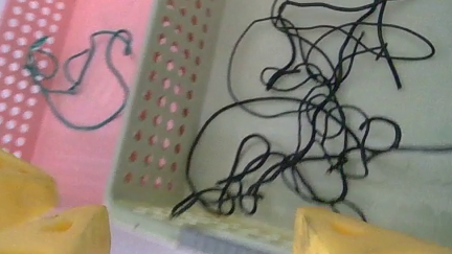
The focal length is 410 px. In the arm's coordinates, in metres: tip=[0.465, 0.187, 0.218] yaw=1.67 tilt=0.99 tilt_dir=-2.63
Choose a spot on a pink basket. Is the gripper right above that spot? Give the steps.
Pink basket: at (19, 16)
Where the gripper would land: (369, 244)
Error right in the image ~ -0.311 m
Error up in the image ~ 0.226 m
Image right, in the arm's axes = (cos(yaw), sin(yaw)) = (cos(1.67), sin(1.67)) = (-0.099, 0.995)
Image up, in the arm's axes = (-sin(yaw), cos(yaw)) = (-0.995, -0.099)
Move = error right * image right + error up * image up = -0.311 * (-0.099, 0.995) + 0.226 * (-0.995, -0.099) = (-0.194, -0.332) m
Goal = tip + move = (0.465, 0.187) + (-0.194, -0.332) = (0.271, -0.145) m
Length of the move = sqrt((-0.194)**2 + (-0.332)**2) = 0.385 m
Lined up (within 0.02 m)? 0.385 >= 0.02, so no
